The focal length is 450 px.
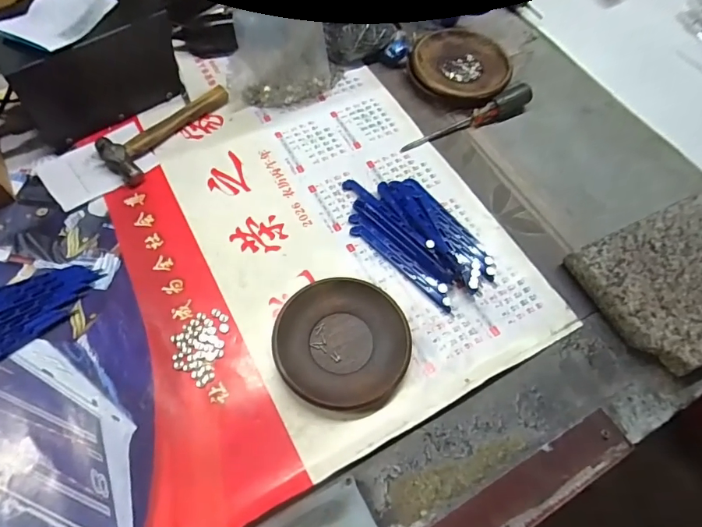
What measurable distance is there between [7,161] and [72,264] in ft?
0.519

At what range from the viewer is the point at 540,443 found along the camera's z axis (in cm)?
37.4

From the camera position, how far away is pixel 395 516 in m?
0.340

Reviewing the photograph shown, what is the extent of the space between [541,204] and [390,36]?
277mm

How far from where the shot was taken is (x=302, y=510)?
333mm

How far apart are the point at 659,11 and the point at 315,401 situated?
0.743 metres

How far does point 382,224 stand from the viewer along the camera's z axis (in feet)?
1.492

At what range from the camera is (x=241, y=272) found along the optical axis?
0.426 metres

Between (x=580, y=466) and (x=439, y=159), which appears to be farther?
(x=439, y=159)

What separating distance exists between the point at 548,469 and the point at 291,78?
18.42 inches

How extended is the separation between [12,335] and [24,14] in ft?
0.990

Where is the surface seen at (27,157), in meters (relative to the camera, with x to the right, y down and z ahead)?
(-0.346, -0.114, 0.465)

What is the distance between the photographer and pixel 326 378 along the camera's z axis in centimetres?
37.5

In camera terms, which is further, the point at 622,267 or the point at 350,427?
the point at 622,267

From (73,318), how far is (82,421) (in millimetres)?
92

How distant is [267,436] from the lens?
0.359m

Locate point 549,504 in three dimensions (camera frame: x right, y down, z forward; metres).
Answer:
(0.149, 0.181, 0.349)

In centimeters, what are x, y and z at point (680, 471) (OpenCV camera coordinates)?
(67.0, 42.4, 96.3)

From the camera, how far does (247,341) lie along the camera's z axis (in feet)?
1.291

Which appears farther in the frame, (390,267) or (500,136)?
(500,136)

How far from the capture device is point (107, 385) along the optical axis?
367 mm

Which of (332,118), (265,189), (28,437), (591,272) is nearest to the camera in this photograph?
(28,437)

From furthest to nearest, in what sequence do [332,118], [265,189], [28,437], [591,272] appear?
[332,118]
[265,189]
[591,272]
[28,437]
